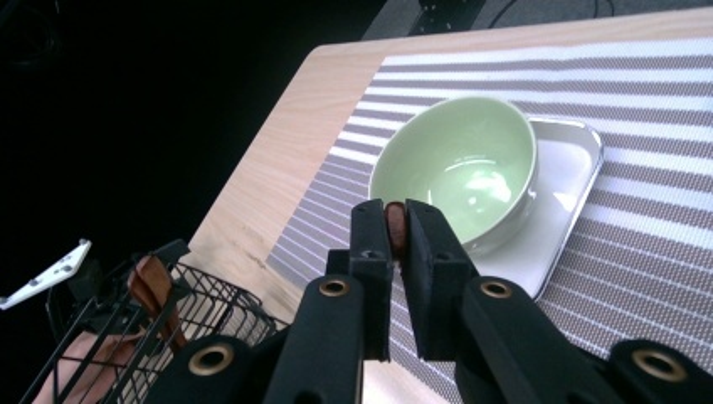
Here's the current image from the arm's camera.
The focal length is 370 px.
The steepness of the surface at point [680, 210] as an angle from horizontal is 1 degree.
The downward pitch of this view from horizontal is 42 degrees.
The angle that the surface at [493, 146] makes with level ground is 63 degrees.
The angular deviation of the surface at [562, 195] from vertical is 89 degrees.
